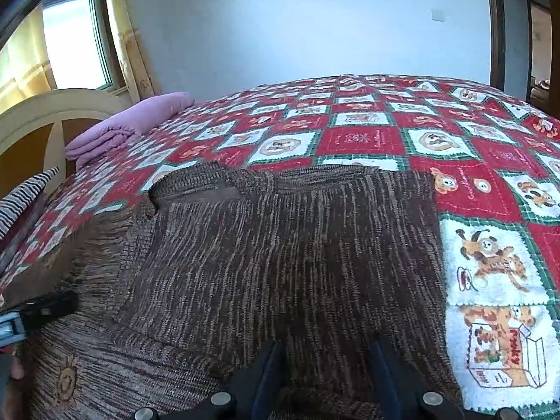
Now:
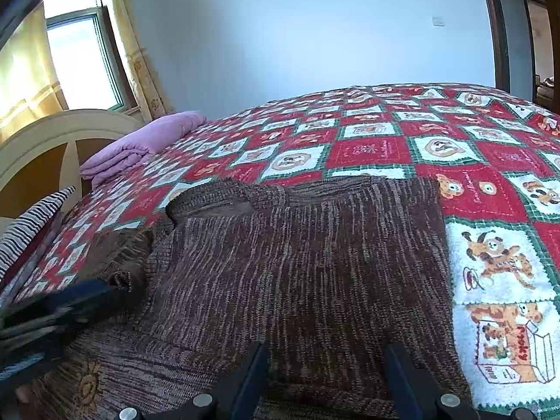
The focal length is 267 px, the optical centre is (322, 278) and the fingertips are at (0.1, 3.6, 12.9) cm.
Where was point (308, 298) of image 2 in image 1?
[297, 294]
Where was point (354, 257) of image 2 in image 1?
[346, 252]
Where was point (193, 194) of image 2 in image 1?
[177, 177]
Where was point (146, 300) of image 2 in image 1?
[126, 288]
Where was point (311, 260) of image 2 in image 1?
[300, 253]
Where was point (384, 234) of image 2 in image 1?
[377, 228]
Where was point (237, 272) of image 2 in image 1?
[221, 262]
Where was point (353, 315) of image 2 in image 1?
[344, 315]
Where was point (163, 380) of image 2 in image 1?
[144, 376]
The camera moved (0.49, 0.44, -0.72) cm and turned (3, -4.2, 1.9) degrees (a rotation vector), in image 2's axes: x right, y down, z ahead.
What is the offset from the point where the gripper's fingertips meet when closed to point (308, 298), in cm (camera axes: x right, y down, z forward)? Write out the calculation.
In image 1: (297, 294)
Lens distortion: small
With the camera's turn undone = (297, 294) rotated by (-3, 4.2, -1.9) degrees = (317, 308)
Shift in y = 308 - 298 = 10 px
Pixels from centre = 308 - 278 = 30 px
Depth = (focal length * move down - pixels from centre * move ahead) / shift = (267 * 0.44 - 30 * (-0.72)) / 10 = (117.48 - (-21.6)) / 10 = 139.08 / 10 = 13.9 cm
Right of the camera = (x - centre x) * depth / focal length = (308 - 322) * 13.9 / 267 = -0.7 cm
Down from the camera = (y - centre y) * depth / focal length = (298 - 278) * 13.9 / 267 = 1.0 cm
From the fingertips = (right, down, depth) - fingertips = (-0.7, 1.0, 13.9) - (0.1, 3.6, 12.9) = (-0.8, -2.6, 1.0) cm
Between the fingers? no
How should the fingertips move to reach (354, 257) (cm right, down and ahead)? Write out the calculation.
In image 1: (346, 252)
Lens distortion: small
With the camera's turn undone = (346, 252) rotated by (-3, 4.2, -1.9) degrees = (365, 265)
Shift in x = 365 - 354 = 11 px
Pixels from centre = 365 - 322 = 43 px
Depth = (focal length * move right - pixels from centre * move ahead) / shift = (267 * 0.49 - 43 * (-0.72)) / 11 = (130.83 - (-30.96)) / 11 = 161.79 / 11 = 14.7 cm
Right of the camera = (x - centre x) * depth / focal length = (354 - 322) * 14.7 / 267 = 1.8 cm
Down from the camera = (y - centre y) * depth / focal length = (257 - 278) * 14.7 / 267 = -1.2 cm
From the fingertips = (right, down, depth) - fingertips = (1.8, -1.2, 14.7) - (0.1, 3.6, 12.9) = (1.7, -4.8, 1.8) cm
Between the fingers? no
